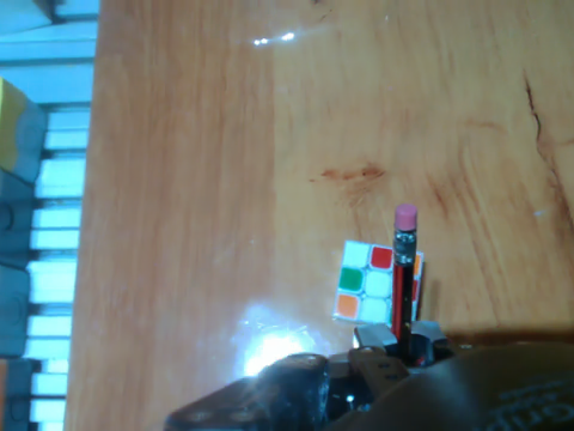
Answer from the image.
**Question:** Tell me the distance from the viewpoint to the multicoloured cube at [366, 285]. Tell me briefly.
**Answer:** It's roughly 370 millimetres from the lens.

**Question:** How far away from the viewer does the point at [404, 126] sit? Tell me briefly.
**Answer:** Looks like 456 millimetres.

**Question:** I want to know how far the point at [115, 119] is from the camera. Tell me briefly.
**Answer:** Somewhere near 488 millimetres.

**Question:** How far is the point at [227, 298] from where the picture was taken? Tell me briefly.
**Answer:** Approximately 435 millimetres.

